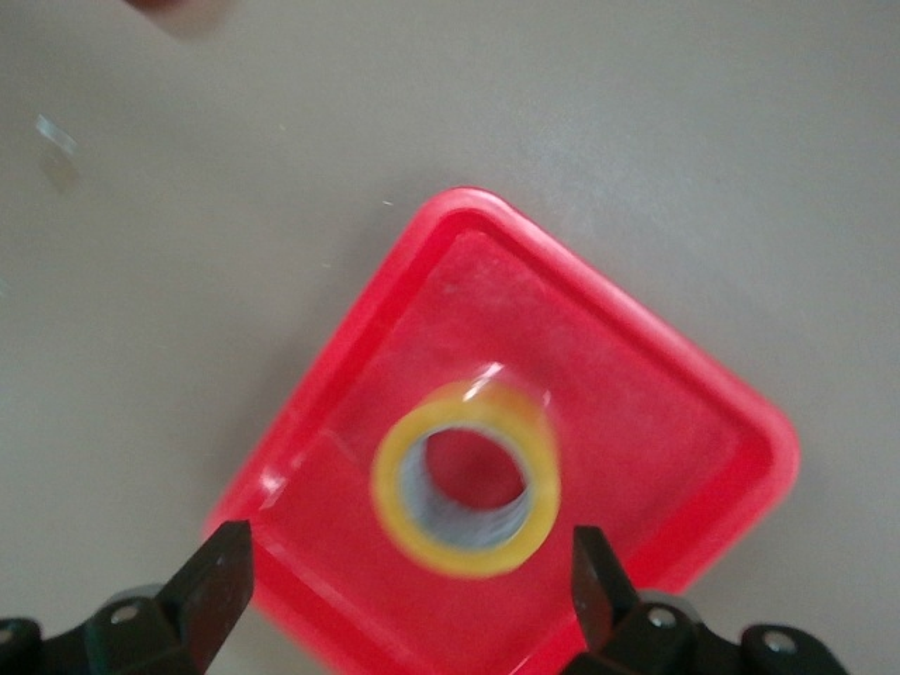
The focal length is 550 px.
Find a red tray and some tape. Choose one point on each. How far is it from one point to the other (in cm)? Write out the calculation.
Red tray: pixel (677, 457), depth: about 34.0 cm
Tape: pixel (454, 540), depth: about 33.7 cm
Offset across the image: about 14.8 cm
Depth offset = 34.0 - 33.7 = 0.3 cm
Total distance = sqrt(offset across the image^2 + depth offset^2) = sqrt(14.8^2 + 0.3^2) = 14.8 cm
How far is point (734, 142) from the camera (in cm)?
30.6
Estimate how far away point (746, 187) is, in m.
0.309
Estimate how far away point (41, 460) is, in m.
0.457
